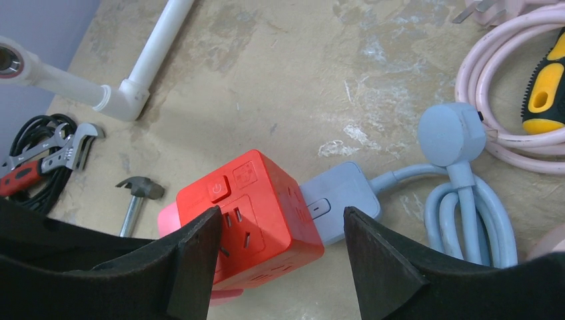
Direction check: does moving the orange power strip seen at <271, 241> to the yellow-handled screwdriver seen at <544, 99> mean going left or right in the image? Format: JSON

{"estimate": "right"}

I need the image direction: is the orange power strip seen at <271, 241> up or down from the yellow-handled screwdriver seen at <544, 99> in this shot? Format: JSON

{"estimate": "down"}

